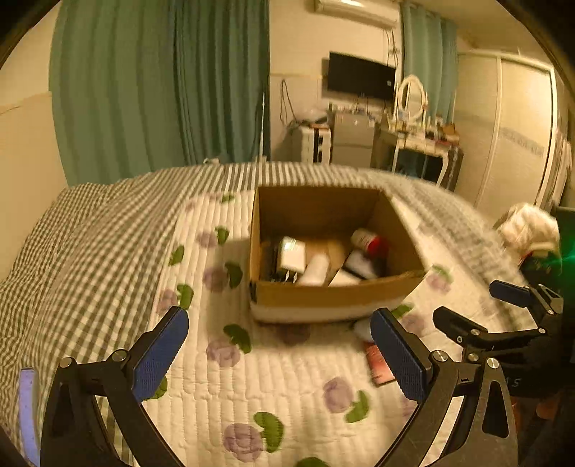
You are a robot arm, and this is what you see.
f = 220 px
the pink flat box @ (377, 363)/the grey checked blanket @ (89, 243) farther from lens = grey checked blanket
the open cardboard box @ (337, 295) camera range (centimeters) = 23
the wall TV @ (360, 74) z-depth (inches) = 62
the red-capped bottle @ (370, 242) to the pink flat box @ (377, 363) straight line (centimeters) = 18
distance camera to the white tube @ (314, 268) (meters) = 0.33
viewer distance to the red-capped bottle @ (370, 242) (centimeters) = 33
